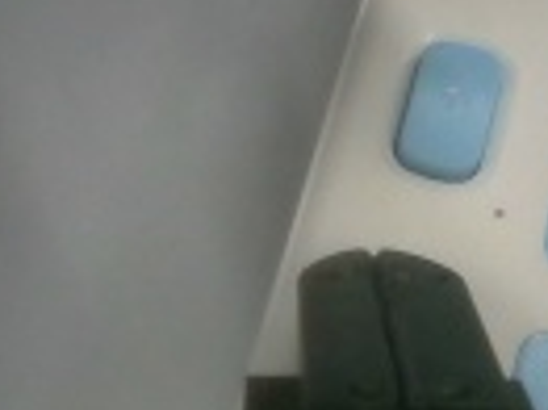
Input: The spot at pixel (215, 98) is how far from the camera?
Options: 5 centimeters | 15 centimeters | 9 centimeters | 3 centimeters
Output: 15 centimeters
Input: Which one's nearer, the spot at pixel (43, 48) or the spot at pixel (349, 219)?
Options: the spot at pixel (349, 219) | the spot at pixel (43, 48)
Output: the spot at pixel (349, 219)
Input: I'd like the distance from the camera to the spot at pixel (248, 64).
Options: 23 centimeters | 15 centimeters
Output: 15 centimeters
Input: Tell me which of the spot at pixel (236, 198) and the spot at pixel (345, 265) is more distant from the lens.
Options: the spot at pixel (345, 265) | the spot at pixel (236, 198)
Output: the spot at pixel (236, 198)
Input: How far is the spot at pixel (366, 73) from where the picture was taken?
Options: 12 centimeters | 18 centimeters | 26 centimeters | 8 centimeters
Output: 12 centimeters
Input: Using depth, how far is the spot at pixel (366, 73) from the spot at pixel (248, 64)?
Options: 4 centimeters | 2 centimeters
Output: 4 centimeters
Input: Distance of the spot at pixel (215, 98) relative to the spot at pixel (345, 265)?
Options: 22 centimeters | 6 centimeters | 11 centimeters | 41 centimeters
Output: 6 centimeters
